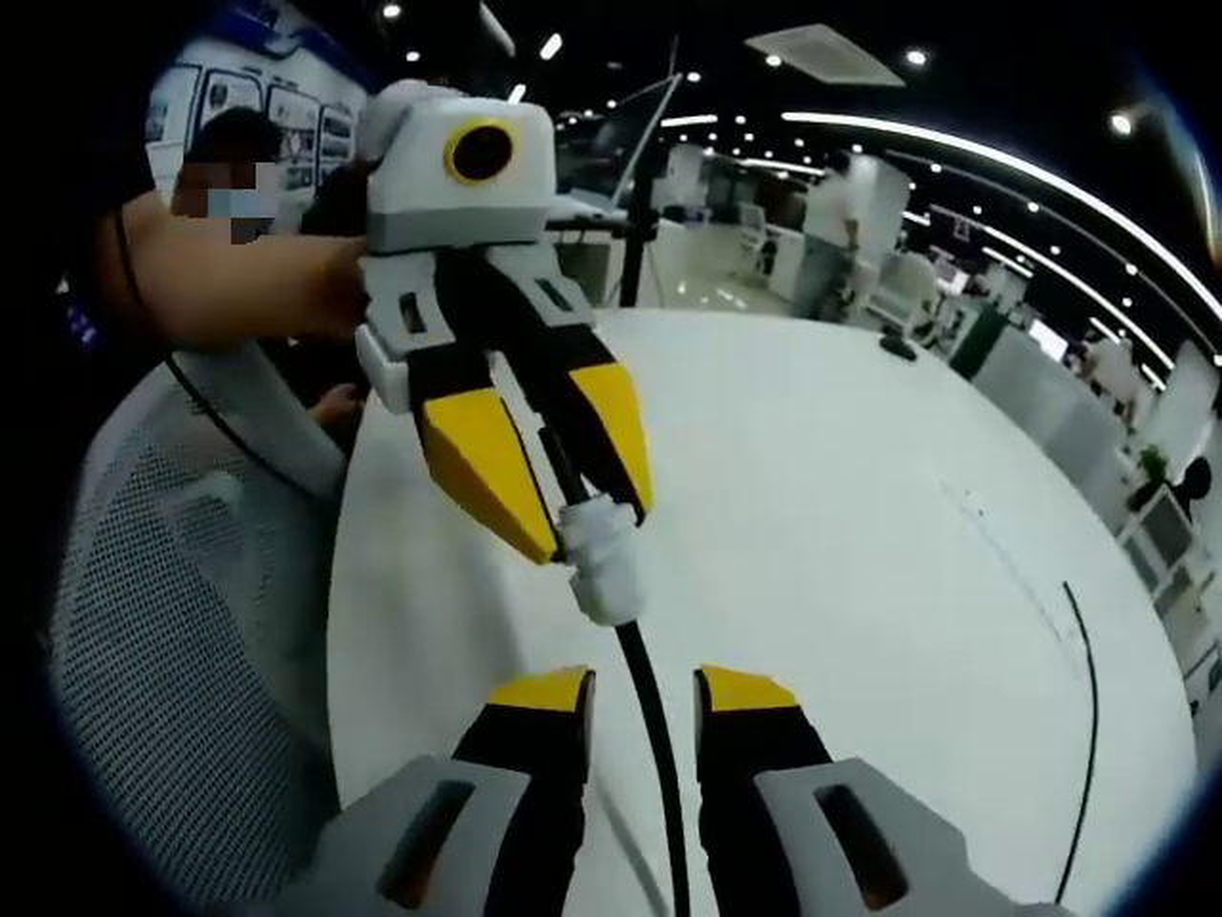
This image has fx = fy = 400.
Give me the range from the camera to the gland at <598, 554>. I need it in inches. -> 3.7 inches.
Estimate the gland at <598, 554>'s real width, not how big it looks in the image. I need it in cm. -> 1.6 centimetres.
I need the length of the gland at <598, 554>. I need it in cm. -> 3.2 centimetres.
